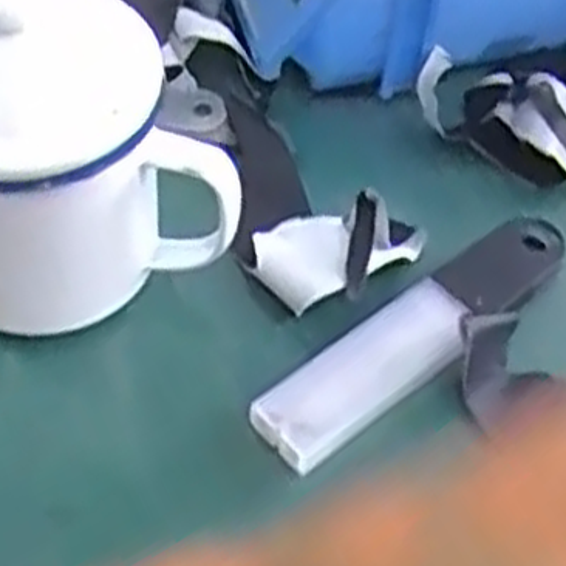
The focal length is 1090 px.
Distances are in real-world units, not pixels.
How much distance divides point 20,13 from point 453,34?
20.2cm

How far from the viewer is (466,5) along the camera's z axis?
0.430 metres

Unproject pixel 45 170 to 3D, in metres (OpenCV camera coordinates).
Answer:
(-0.066, -0.031, 0.299)

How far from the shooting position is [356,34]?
42.6cm

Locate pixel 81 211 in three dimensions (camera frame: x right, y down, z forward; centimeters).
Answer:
(-6.1, -2.2, 32.7)

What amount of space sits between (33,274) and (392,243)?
0.401 ft

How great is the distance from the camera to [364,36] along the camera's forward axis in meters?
0.426

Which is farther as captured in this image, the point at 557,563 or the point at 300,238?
the point at 300,238

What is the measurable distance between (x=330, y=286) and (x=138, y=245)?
0.065m

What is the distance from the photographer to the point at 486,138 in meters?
0.433

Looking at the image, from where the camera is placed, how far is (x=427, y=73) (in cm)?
43.0

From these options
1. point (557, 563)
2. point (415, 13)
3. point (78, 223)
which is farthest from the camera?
point (415, 13)

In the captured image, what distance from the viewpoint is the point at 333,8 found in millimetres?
411

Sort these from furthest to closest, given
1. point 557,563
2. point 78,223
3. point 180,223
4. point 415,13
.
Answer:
point 415,13 → point 180,223 → point 78,223 → point 557,563

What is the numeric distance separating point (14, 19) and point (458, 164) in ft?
0.658

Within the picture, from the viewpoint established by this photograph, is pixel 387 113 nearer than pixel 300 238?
No

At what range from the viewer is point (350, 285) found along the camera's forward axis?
36.9 cm

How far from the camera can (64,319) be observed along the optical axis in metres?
0.356

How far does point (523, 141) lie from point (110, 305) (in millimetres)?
172

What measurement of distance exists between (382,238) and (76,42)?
0.127 m

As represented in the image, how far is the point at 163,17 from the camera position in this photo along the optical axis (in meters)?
0.435

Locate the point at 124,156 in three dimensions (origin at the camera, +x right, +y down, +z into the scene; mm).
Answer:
(-47, -37, 317)
